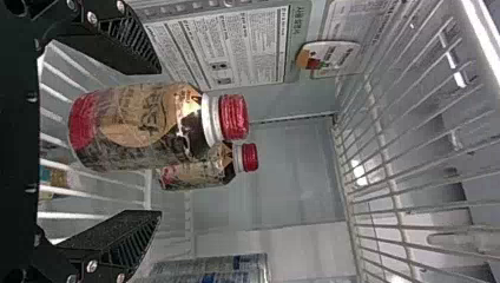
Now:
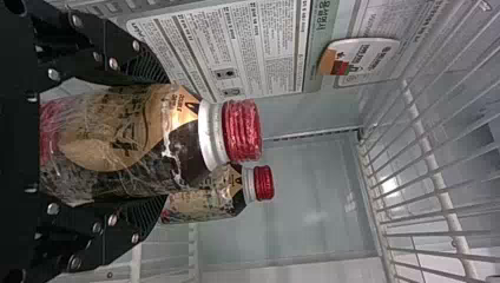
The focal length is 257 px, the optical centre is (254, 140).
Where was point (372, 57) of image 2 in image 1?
[338, 56]
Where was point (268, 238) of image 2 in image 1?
[253, 207]
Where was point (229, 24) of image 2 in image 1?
[223, 28]
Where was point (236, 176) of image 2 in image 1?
[227, 151]
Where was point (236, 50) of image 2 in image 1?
[229, 48]
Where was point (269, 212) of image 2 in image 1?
[254, 183]
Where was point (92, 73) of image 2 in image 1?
[129, 71]
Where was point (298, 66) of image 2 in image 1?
[280, 61]
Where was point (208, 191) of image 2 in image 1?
[204, 163]
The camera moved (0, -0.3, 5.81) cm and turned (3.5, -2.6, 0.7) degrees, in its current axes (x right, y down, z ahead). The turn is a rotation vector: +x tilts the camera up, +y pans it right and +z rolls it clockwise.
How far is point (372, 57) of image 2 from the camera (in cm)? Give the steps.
Match in image 1: (338, 56)
Lens distortion: small
Corrected for the turn = (338, 56) rotated by (-3.5, 2.6, -0.7) degrees = (349, 71)
Parallax in x = 349 - 372 = -23 px
Pixels from centre = 349 - 254 = 95 px
Depth = (focal length · move right - pixels from centre · move ahead) / parallax = (257 · 0 - 95 · 5.81) / (-23) = (0 - 551.95) / (-23) = -551.95 / (-23) = 24.0 cm
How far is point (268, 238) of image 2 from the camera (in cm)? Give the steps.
Match in image 1: (253, 207)
Lens distortion: small
Corrected for the turn = (253, 207) rotated by (-3.5, 2.6, -0.7) degrees = (266, 224)
Parallax in y = 224 - 238 = -14 px
Pixels from centre = 224 - 140 = 84 px
Depth = (focal length · move down - pixels from centre · move ahead) / parallax = (257 · (-0.3) - 84 · 5.81) / (-14) = (-77.1 - 488.04) / (-14) = -565.14 / (-14) = 40.4 cm
